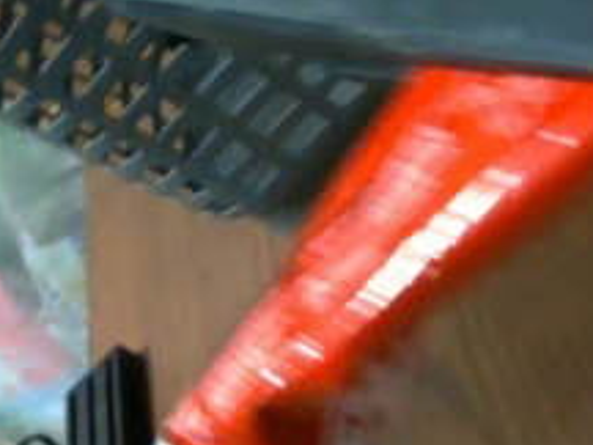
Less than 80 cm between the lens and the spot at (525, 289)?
Yes.

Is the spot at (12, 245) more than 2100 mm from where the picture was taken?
No.

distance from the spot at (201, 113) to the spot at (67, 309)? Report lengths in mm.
Looks like 735 mm.

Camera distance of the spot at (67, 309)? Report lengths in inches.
Around 44.1 in.

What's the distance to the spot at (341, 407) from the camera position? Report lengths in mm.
Looks like 100 mm.

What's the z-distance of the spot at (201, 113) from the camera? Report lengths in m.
About 0.450 m from the camera.

